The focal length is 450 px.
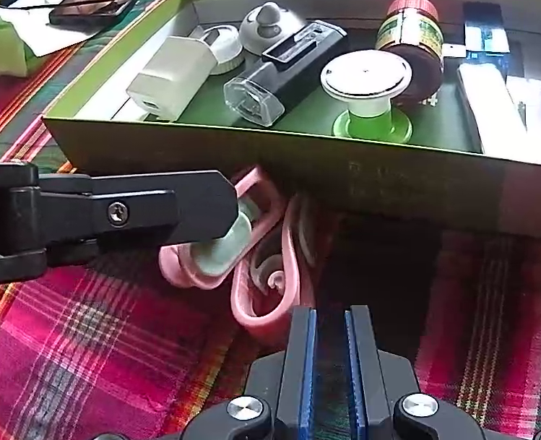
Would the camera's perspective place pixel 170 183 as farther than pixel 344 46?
No

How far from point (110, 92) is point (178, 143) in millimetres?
98

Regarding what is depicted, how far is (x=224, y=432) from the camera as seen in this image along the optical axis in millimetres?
73

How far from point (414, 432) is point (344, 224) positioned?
0.095m

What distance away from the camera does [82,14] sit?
1.143ft

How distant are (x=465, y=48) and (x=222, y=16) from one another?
169 mm

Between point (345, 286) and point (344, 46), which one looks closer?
point (345, 286)

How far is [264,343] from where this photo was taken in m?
0.137

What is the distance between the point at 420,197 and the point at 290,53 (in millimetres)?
101

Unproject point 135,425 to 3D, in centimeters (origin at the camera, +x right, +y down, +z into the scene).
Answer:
(-4.6, 6.7, 13.1)

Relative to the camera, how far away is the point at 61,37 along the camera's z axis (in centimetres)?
33.4

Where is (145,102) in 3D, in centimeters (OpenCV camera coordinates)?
(-6.7, -6.1, 22.3)

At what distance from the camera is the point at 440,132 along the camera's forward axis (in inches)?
6.88

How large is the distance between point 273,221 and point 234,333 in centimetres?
4.0

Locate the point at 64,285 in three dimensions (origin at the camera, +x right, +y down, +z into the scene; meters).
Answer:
(-0.089, 0.028, 0.176)

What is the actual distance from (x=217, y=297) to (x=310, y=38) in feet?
0.435

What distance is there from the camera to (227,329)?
14.6 centimetres

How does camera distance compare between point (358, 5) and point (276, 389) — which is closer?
point (276, 389)

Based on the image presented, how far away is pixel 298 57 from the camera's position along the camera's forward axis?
19.6 centimetres

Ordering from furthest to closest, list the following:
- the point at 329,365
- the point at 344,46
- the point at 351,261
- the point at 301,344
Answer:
the point at 344,46 → the point at 351,261 → the point at 329,365 → the point at 301,344

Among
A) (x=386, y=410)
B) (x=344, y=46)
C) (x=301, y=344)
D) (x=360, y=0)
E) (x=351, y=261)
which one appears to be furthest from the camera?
(x=360, y=0)

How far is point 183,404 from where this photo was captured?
0.132m

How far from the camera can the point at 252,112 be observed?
0.200 m
